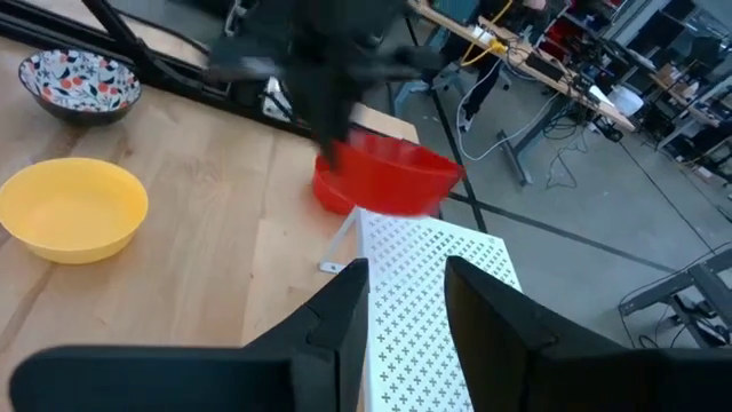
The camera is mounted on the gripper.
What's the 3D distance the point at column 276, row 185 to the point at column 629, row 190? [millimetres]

4529

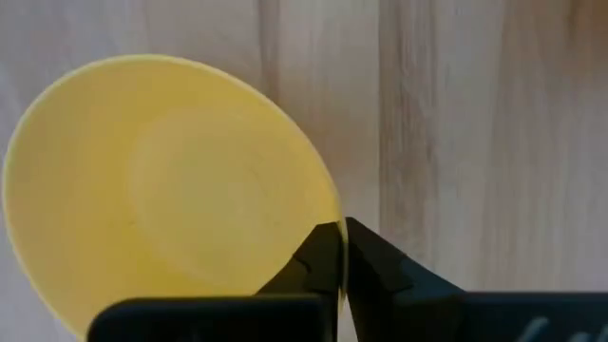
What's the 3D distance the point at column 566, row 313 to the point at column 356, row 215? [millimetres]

113

